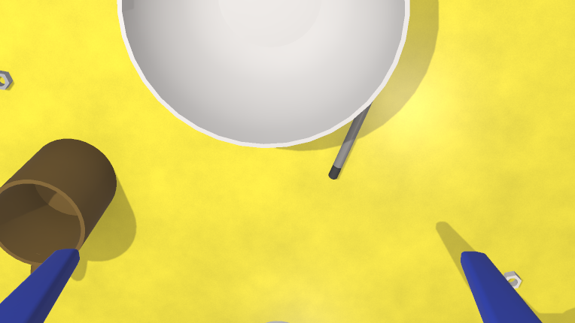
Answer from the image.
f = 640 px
- How would the gripper need to translate, in its own coordinates, for its tips to touch the nut at x=514, y=276? Measure in metres. Reply in plain English.
- I'd say 0.183 metres to the right, 0.221 metres down and 0.324 metres forward.
- The pen at x=348, y=143: nearer than 0.5 metres to the end effector's fingertips? True or false?
- true
- Determine the axial distance between the fingertips and the mug at x=45, y=212. Measure in metres. Reply in plain English.
- 0.324 metres more.
- what's the side-to-side gap from the fingers to the mug at x=45, y=212
Measure in metres. Reply in plain English.
- Something like 0.203 metres to the left.
- how far ahead along the gripper direction is the bowl at x=264, y=43
Measure in metres. Reply in plain English.
- Around 0.331 metres to go.
- The gripper needs to line up with the bowl at x=264, y=43; what side-to-side move does that take? Measure in metres. Reply in plain English.
- Roughly 0.023 metres to the left.
- Give the distance from the end effector fingertips to the spot at x=337, y=146. Measure in metres. Reply in plain English.
- It's 0.353 metres.
- The spot at x=362, y=153: still ahead of the fingertips after they advance 0.2 metres in the direction they face? True or false?
- true
